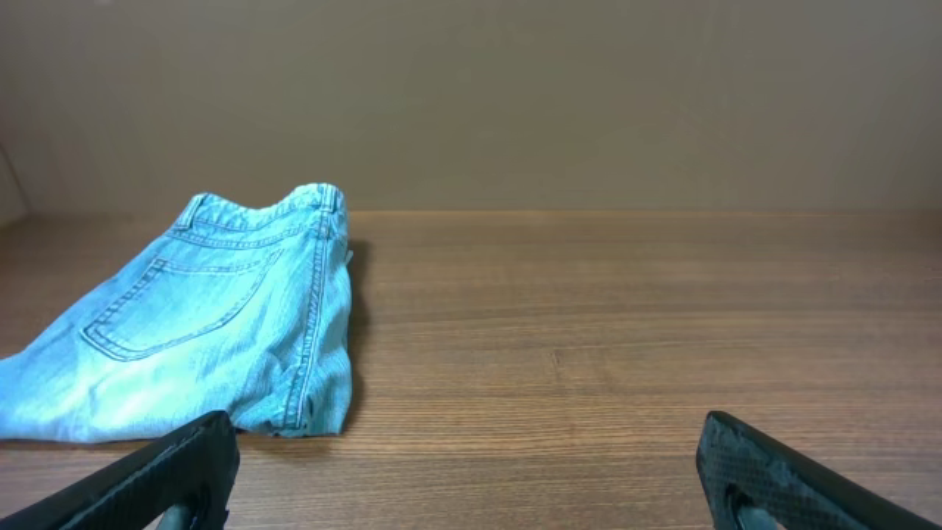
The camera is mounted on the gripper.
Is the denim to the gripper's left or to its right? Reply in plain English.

Hmm, left.

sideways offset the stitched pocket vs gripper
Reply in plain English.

10 inches left or so.

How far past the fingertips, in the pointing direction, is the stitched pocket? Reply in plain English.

Still 11 inches.

